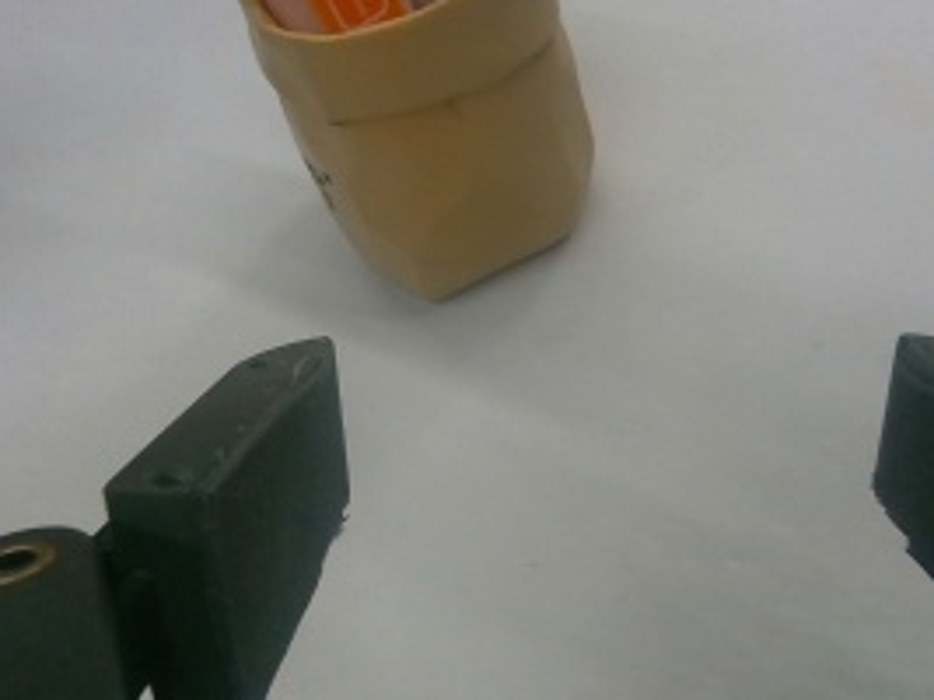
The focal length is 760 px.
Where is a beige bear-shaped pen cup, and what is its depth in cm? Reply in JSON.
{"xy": [432, 103], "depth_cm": 15.4}
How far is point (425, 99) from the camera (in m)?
0.152
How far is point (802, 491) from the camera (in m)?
0.158
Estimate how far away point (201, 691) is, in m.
0.069
